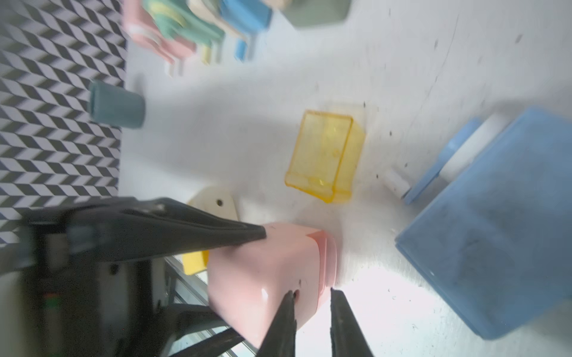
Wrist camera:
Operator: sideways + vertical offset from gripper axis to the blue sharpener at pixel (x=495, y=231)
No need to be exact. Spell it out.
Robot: seven centimetres to the right, then four centimetres up
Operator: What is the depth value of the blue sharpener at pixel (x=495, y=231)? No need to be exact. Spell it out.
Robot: eight centimetres
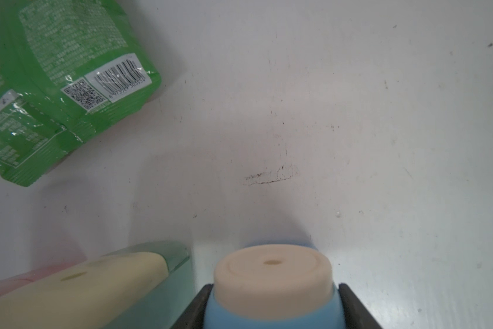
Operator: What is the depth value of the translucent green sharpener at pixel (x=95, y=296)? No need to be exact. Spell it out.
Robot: eight centimetres
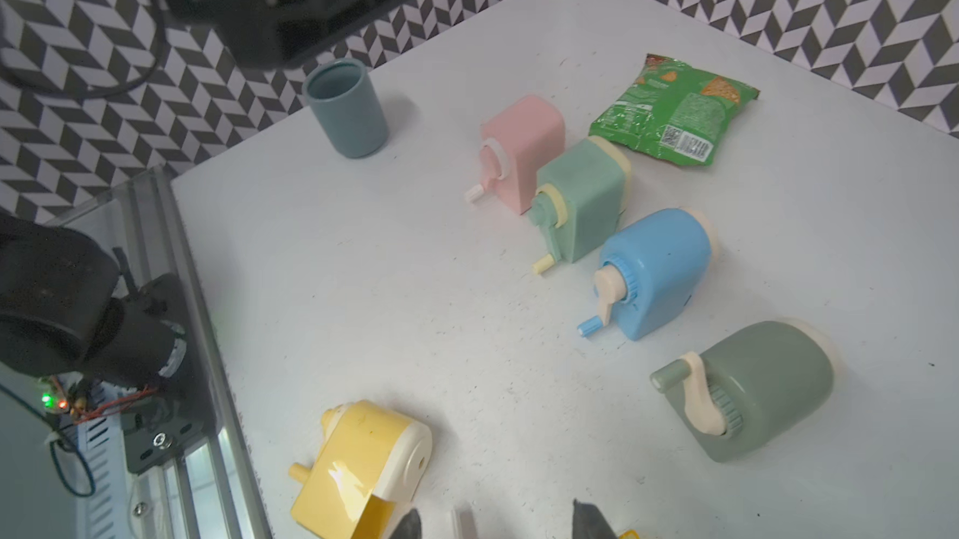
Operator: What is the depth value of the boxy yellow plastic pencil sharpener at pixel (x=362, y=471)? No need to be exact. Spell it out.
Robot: twenty-four centimetres
